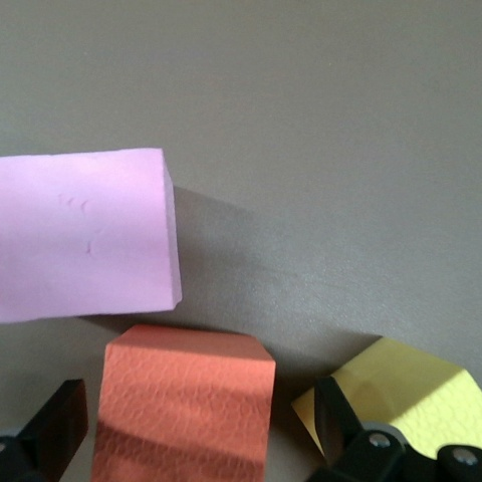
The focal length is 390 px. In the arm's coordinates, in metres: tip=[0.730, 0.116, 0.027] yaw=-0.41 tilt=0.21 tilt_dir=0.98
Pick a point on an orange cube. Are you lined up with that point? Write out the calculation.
Orange cube: at (187, 402)
Spot straight below the gripper: (201, 384)
Error right in the image: about -0.005 m
Error up in the image: about 0.003 m
Image right, in the arm's axes = (cos(yaw), sin(yaw)) = (cos(-0.41), sin(-0.41)) = (0.917, -0.399)
Image up, in the arm's axes = (-sin(yaw), cos(yaw)) = (0.399, 0.917)
Move = error right * image right + error up * image up = -0.005 * (0.917, -0.399) + 0.003 * (0.399, 0.917) = (-0.003, 0.005) m
New position = tip + move = (0.730, 0.116) + (-0.003, 0.005) = (0.727, 0.121) m
Distance to move = sqrt((-0.003)^2 + 0.005^2) = 0.006 m
Lined up (within 0.02 m)? 0.006 < 0.02, so yes
